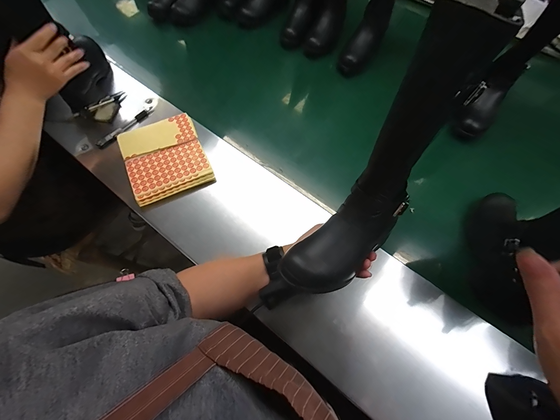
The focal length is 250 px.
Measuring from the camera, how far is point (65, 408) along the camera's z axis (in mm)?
167

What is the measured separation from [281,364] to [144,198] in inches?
15.62

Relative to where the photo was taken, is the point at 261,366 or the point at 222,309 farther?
the point at 222,309

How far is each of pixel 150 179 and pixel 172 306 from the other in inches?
10.80

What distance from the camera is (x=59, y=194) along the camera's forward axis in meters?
0.625

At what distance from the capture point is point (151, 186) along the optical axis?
19.77 inches

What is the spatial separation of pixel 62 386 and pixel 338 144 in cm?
58.6

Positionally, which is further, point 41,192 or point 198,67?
point 198,67

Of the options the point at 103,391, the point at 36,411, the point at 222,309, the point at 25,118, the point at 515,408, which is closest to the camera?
the point at 36,411

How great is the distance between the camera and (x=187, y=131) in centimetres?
56.3

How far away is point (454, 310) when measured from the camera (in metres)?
0.669

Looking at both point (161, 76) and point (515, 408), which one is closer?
point (515, 408)

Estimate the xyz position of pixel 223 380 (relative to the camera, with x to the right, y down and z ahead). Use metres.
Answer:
(-0.054, 0.163, 0.237)

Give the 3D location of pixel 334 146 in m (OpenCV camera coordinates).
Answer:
(0.130, -0.152, 0.597)

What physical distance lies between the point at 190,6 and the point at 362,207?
35.65 inches

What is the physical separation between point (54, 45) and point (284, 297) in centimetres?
66.9

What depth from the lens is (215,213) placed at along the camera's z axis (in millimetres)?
504

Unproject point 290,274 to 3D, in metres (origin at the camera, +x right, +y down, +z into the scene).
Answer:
(0.013, 0.085, 0.325)

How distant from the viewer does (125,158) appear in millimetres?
522

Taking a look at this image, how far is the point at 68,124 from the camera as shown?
1.979 ft

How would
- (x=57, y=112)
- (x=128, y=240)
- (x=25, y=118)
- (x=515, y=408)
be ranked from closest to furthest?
(x=515, y=408) → (x=25, y=118) → (x=57, y=112) → (x=128, y=240)

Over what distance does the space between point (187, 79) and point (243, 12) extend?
32.6 cm

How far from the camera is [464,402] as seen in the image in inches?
15.05
